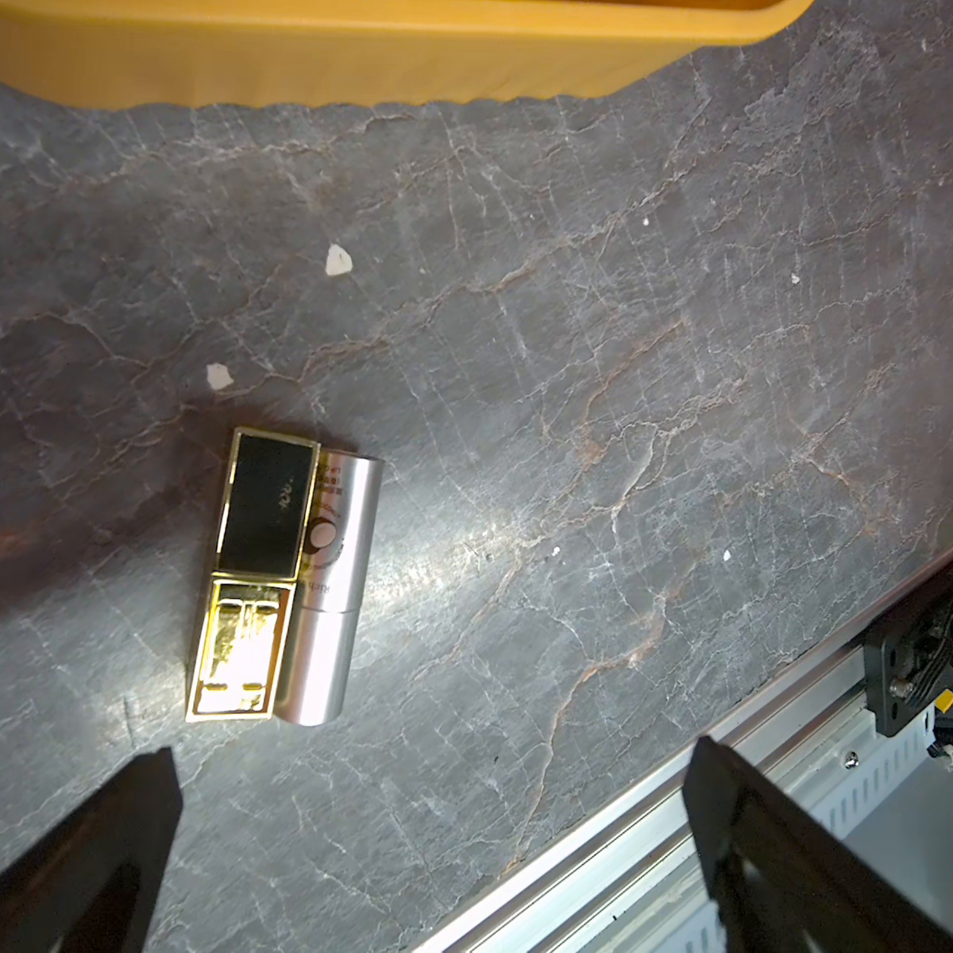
Determine whether the square gold-and-black lipstick case is wider than 0.05 metres.
[A] Yes
[B] No
-> B
What's the overall length of the square gold-and-black lipstick case?
[A] 0.08 metres
[B] 0.04 metres
[C] 0.11 metres
[D] 0.05 metres
-> A
What distance separates the square gold-and-black lipstick case from the camera?
[A] 0.29 metres
[B] 0.14 metres
[C] 0.07 metres
[D] 0.03 metres
-> B
